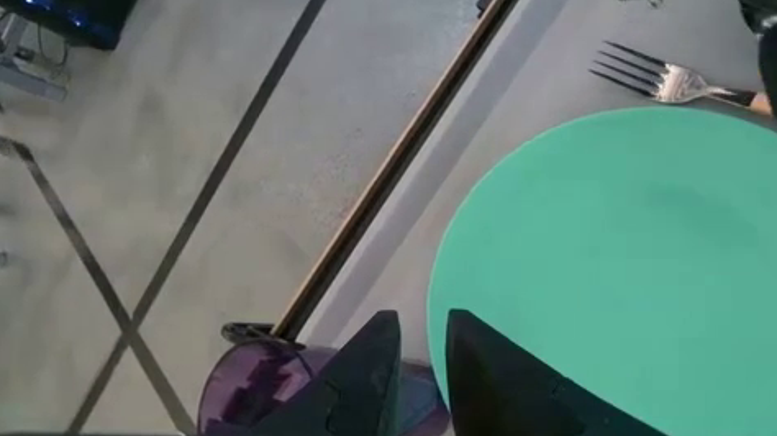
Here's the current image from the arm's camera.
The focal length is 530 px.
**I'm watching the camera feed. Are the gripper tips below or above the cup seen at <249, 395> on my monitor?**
above

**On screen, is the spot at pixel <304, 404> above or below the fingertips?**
below

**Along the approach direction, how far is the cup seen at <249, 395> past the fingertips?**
~150 millimeters

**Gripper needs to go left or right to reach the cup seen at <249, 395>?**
left

